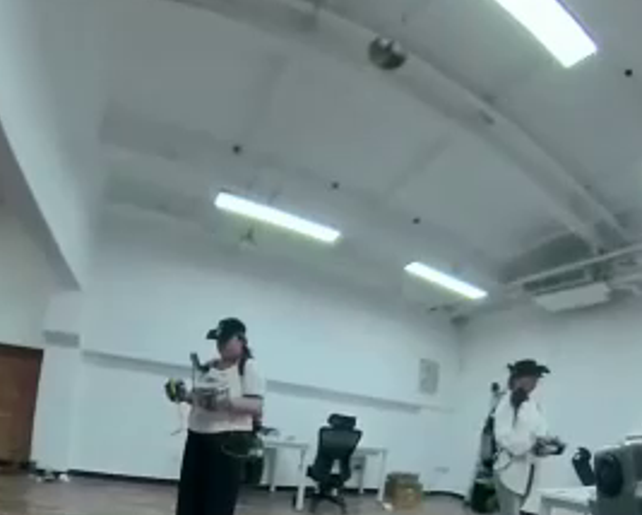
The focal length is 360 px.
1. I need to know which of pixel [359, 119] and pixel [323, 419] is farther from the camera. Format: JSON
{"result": "pixel [323, 419]"}
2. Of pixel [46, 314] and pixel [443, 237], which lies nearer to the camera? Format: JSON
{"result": "pixel [46, 314]"}
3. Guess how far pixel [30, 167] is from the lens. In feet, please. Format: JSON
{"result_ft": 6.3}
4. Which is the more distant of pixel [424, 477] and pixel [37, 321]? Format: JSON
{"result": "pixel [424, 477]"}
